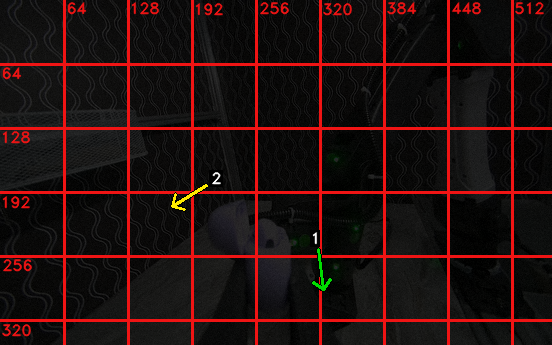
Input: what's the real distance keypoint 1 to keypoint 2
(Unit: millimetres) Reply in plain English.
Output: The distance is about 598 millimetres.
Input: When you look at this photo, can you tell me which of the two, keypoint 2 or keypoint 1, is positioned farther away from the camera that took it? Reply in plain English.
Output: Keypoint 2, it's more distant.
